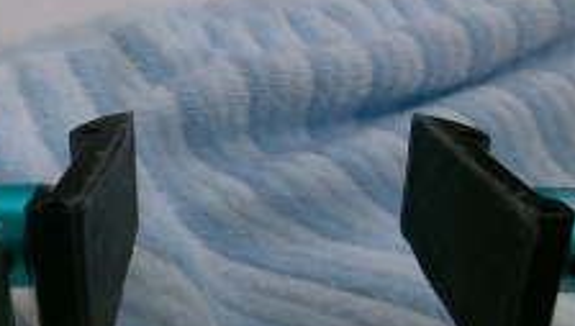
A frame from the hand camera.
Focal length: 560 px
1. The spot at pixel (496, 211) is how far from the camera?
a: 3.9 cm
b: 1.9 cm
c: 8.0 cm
c: 8.0 cm
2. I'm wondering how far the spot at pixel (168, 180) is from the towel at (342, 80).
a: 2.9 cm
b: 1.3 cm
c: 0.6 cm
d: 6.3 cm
d: 6.3 cm
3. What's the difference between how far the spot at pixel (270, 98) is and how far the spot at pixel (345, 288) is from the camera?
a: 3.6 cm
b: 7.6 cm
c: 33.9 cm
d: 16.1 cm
a: 3.6 cm
